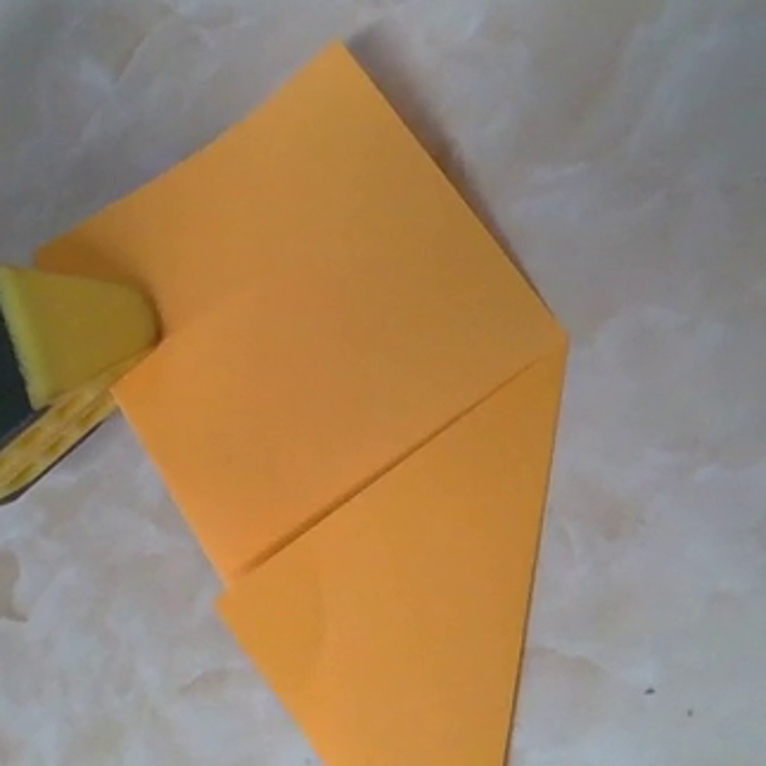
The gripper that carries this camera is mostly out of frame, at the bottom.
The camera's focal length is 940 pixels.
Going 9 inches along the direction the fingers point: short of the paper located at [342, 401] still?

no

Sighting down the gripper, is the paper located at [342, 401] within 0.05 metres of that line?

yes

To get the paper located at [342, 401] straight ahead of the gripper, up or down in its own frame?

down

